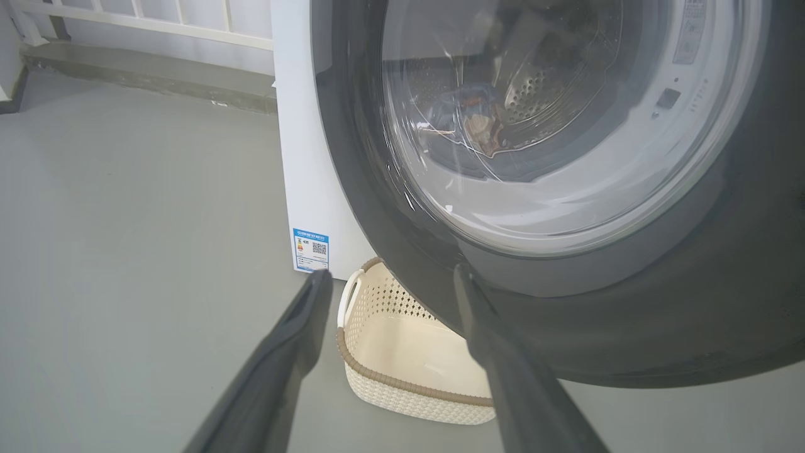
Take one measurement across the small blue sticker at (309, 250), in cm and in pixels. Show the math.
True span ≈ 6.7 cm
Edge pixels: (294, 250), (328, 250)
Span in pixels = 328 - 294 = 34 px
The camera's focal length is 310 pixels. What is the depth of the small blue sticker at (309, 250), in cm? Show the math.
Distance = focal length × true span / span in pixels = 310 × 6.7 / 34 = 61.1 cm
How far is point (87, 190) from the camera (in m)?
0.70
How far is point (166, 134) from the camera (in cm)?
95.5
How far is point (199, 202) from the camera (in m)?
0.75
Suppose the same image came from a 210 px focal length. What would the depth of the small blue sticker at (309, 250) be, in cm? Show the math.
Distance = focal length × true span / span in pixels = 210 × 6.7 / 34 = 41.4 cm
